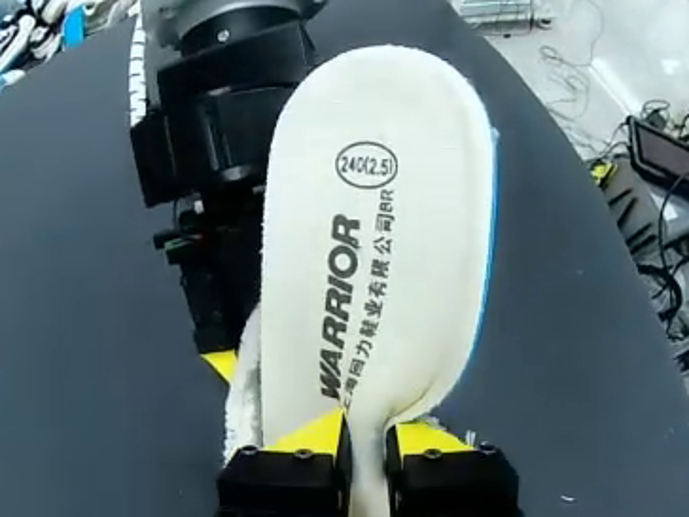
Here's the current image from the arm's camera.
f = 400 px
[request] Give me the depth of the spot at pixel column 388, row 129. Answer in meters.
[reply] 0.092 meters.
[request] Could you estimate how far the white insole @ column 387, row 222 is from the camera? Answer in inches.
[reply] 3.7 inches.
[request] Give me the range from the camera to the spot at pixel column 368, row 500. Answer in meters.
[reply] 0.100 meters.
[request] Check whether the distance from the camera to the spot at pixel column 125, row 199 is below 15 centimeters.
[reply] Nope.
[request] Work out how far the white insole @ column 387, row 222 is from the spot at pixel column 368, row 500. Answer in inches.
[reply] 3.1 inches.
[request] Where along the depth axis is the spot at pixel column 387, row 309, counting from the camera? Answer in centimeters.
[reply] 9.9 centimeters.
